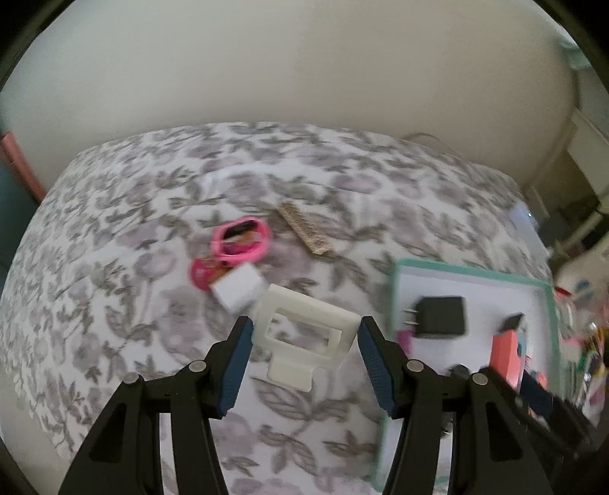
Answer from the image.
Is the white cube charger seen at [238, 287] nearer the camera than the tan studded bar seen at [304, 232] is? Yes
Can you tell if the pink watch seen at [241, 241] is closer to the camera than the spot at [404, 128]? Yes
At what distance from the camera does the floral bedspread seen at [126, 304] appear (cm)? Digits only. 22.3
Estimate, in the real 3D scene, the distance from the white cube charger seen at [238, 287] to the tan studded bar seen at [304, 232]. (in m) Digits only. 0.098
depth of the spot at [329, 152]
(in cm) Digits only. 34.4
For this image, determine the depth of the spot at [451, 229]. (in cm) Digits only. 27.9
